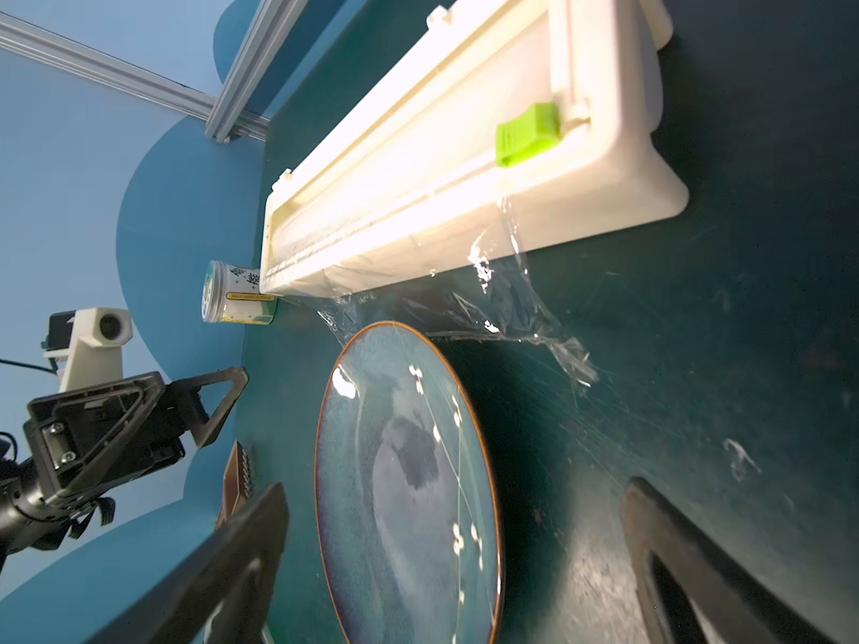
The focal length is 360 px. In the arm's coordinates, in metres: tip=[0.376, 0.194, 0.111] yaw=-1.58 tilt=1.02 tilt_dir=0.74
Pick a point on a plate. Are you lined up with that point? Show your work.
Plate: at (411, 490)
Where the gripper would land if lowered vertically: (613, 468)
Gap right in the image ~ -0.141 m
Gap up in the image ~ -0.032 m
Image right, in the arm's axes = (cos(yaw), sin(yaw)) = (cos(-1.58), sin(-1.58)) = (-0.009, -1.000)
Image up, in the arm's axes = (-sin(yaw), cos(yaw)) = (1.000, -0.009)
Move = gap right * image right + gap up * image up = -0.141 * (-0.009, -1.000) + (-0.032) * (1.000, -0.009) = (-0.031, 0.141) m
Target = tip + move = (0.376, 0.194) + (-0.031, 0.141) = (0.345, 0.335) m
Length of the move = sqrt((-0.031)**2 + 0.141**2) = 0.144 m
Lined up (within 0.02 m)? 0.144 >= 0.02, so no
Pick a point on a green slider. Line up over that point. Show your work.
Green slider: at (527, 133)
Where the gripper would land if lowered vertically: (613, 468)
Gap right in the image ~ 0.021 m (as if seen from straight overhead; perspective puts the point's pixel left of the landing spot)
Gap up in the image ~ 0.102 m
Image right, in the arm's axes = (cos(yaw), sin(yaw)) = (cos(-1.58), sin(-1.58)) = (-0.009, -1.000)
Image up, in the arm's axes = (-sin(yaw), cos(yaw)) = (1.000, -0.009)
Move = gap right * image right + gap up * image up = 0.021 * (-0.009, -1.000) + 0.102 * (1.000, -0.009) = (0.102, -0.022) m
Target = tip + move = (0.376, 0.194) + (0.102, -0.022) = (0.478, 0.172) m
Length of the move = sqrt(0.102**2 + (-0.022)**2) = 0.104 m
Lined up before moving (within 0.02 m)? 0.104 >= 0.02, so no
